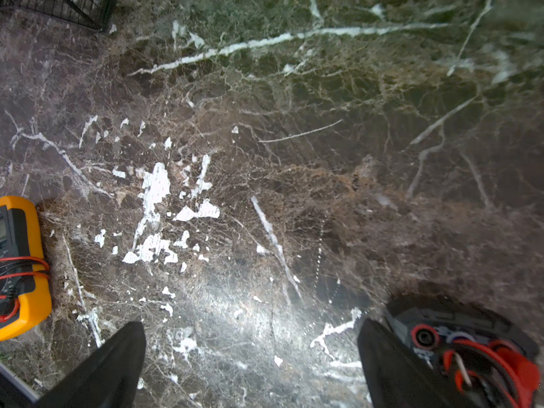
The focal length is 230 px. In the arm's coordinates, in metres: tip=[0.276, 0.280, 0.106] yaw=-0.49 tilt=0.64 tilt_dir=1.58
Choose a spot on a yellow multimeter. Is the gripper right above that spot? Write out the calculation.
Yellow multimeter: at (7, 296)
Going straight down, the gripper lands at: (290, 283)
Gap right in the image ≈ -0.278 m
Gap up in the image ≈ -0.026 m
Image right, in the arm's axes = (cos(yaw), sin(yaw)) = (cos(-0.49), sin(-0.49)) = (0.882, -0.471)
Image up, in the arm's axes = (-sin(yaw), cos(yaw)) = (0.471, 0.882)
Move = gap right × image right + gap up × image up = -0.278 × (0.882, -0.471) + (-0.026) × (0.471, 0.882) = (-0.257, 0.108) m
New position = tip + move = (0.276, 0.280) + (-0.257, 0.108) = (0.019, 0.388) m
Distance to move = √((-0.257)² + 0.108²) = 0.279 m
Lined up (within 0.02 m)? 0.279 ≥ 0.02, so no
